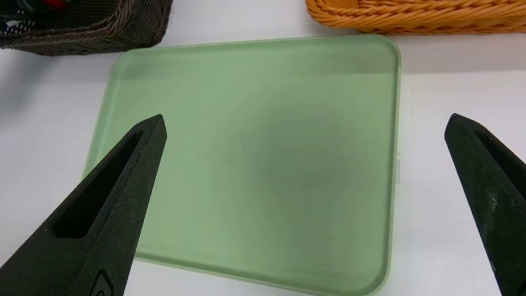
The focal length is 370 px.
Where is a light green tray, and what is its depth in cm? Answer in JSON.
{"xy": [271, 211], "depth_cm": 38.5}
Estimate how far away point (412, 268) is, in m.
0.326
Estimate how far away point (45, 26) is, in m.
0.590
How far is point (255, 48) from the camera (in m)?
0.449
